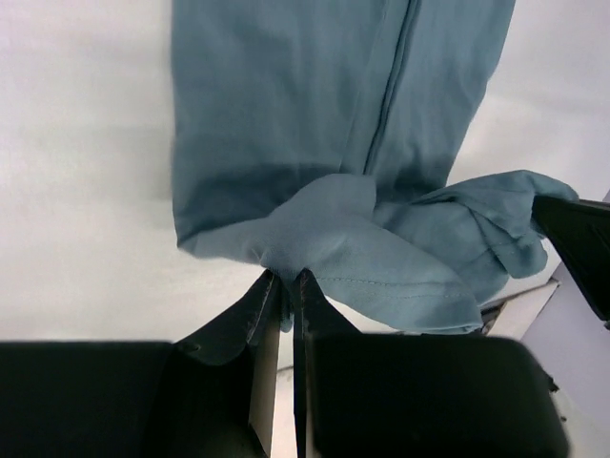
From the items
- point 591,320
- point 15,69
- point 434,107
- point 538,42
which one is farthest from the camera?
point 591,320

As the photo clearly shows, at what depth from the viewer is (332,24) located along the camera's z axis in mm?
220

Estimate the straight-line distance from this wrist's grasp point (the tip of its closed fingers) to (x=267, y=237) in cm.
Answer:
1.9

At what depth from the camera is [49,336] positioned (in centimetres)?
24.7

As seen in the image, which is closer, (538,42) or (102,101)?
(102,101)

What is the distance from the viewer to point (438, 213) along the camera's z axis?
0.254m

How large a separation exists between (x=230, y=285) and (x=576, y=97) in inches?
16.35

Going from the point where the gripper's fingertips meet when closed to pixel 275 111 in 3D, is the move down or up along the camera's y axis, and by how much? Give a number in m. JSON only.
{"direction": "up", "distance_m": 0.093}

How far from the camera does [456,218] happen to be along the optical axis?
0.248 metres

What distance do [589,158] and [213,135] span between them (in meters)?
0.523

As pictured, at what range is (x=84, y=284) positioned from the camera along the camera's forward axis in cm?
24.0

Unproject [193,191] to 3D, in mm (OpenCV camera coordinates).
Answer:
(-66, -27, 229)

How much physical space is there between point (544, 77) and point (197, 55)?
335 mm

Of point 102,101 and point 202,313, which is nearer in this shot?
point 102,101

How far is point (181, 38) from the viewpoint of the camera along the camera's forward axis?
7.44 inches

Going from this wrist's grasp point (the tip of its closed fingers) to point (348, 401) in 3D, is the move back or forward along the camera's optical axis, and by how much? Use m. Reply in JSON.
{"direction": "back", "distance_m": 0.115}

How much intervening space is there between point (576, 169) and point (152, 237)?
538mm

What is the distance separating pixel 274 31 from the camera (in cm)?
20.5

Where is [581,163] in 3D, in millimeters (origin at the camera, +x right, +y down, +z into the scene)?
(377, -96, 494)

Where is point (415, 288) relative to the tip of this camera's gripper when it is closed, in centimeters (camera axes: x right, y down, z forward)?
(7.0, 1.3, 6.1)

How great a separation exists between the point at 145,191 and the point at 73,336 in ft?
0.394

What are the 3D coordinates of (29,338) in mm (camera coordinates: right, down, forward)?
(-178, 68, 241)

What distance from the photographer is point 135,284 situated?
25.9 cm

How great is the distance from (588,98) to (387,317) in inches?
15.51

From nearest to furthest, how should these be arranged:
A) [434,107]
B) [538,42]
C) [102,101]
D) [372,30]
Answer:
[102,101]
[372,30]
[434,107]
[538,42]

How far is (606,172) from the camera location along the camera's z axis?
1.811ft

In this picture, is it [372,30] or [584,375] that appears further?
[584,375]
